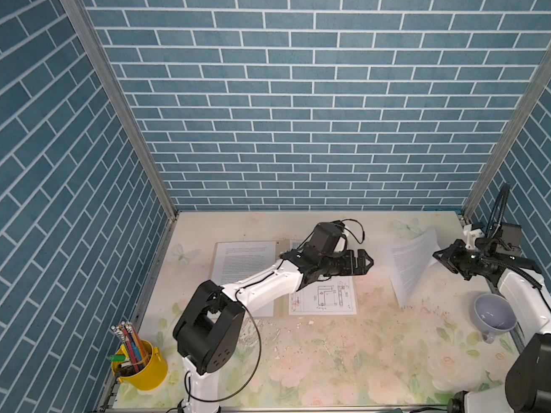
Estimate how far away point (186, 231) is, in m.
1.182
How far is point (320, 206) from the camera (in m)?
1.273
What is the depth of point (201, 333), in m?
0.508
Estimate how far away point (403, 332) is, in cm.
92.5
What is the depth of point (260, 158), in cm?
109.5
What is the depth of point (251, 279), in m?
0.571
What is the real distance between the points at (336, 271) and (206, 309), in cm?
34.5
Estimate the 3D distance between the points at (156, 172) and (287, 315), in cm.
70.0
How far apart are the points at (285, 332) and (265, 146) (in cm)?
61.3
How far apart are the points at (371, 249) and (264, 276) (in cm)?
62.9
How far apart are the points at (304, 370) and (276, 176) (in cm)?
67.6
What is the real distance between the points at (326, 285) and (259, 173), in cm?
47.7
